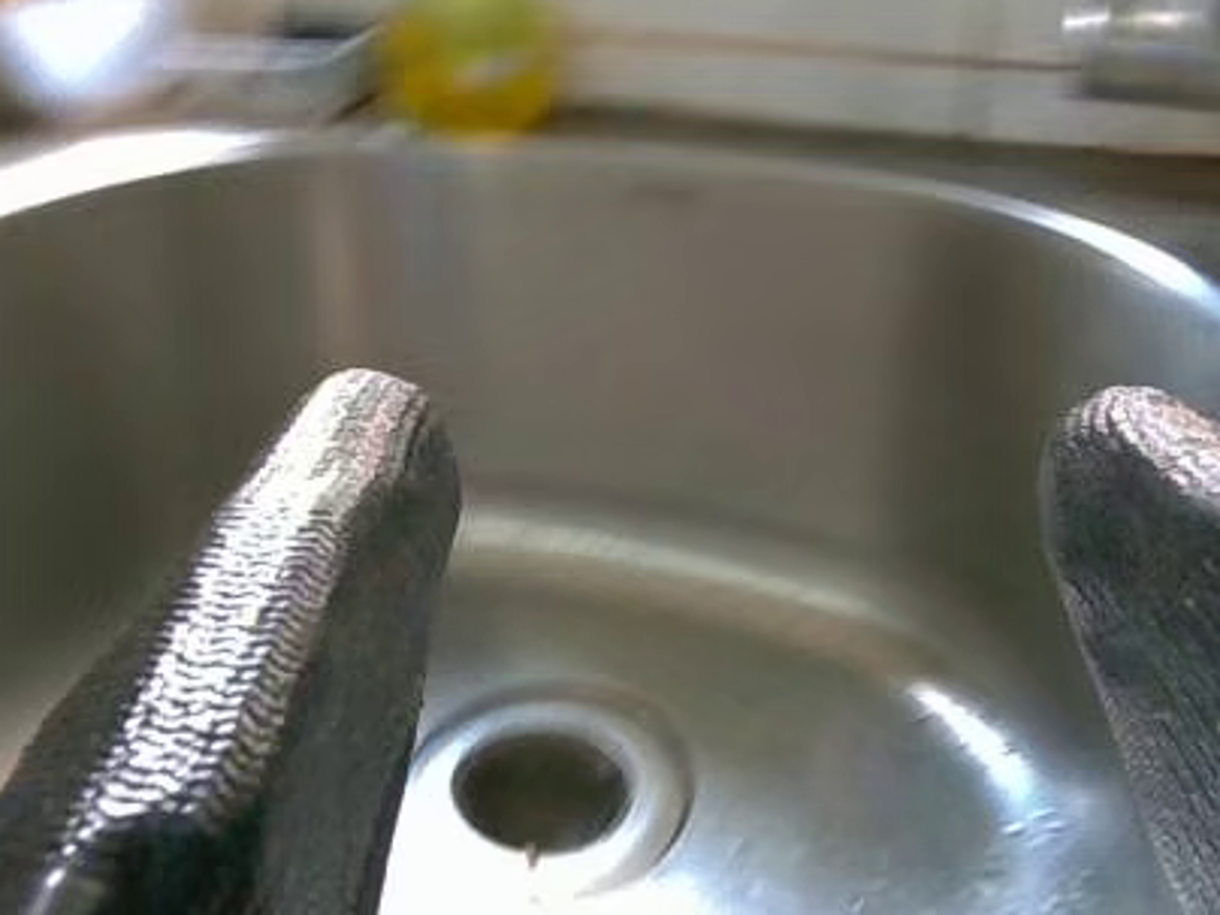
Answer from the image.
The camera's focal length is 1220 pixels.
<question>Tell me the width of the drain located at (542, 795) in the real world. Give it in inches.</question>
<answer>roughly 2.5 inches</answer>
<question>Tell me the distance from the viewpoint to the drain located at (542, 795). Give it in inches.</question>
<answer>roughly 17.7 inches</answer>
